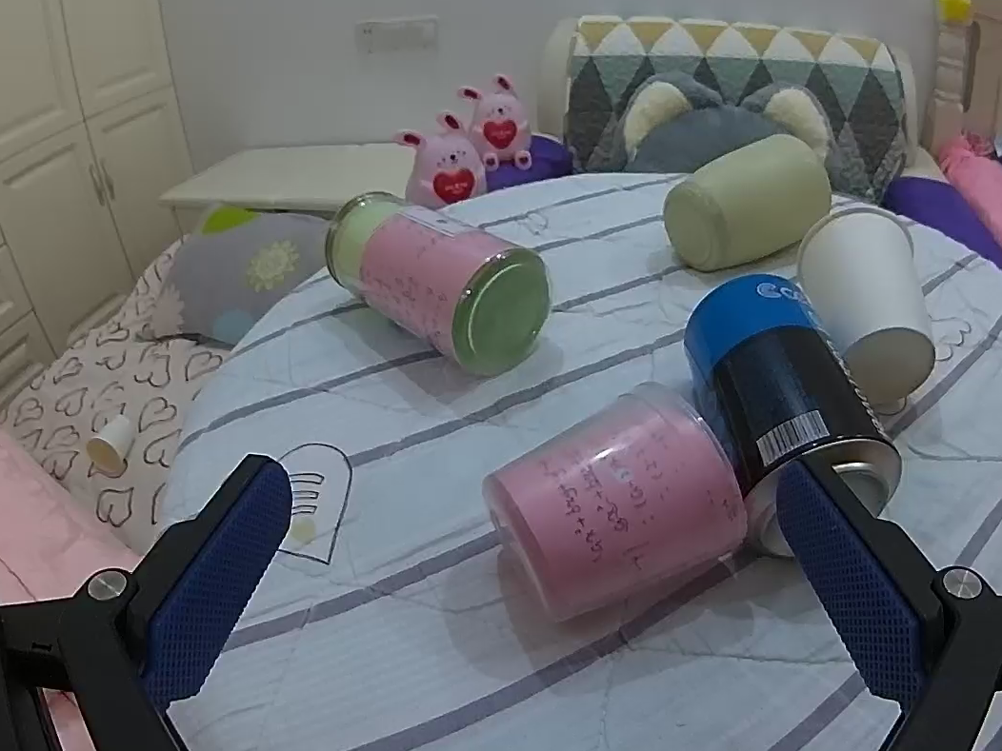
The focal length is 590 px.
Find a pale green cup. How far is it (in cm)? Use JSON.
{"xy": [744, 203], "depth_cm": 34.4}
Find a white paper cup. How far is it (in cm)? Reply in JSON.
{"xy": [868, 293], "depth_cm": 24.1}
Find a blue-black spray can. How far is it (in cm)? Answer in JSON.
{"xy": [782, 388], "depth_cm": 18.9}
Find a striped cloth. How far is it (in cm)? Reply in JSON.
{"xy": [449, 731], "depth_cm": 14.0}
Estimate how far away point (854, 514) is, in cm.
8.2
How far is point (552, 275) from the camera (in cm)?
37.6
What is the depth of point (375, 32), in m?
1.36
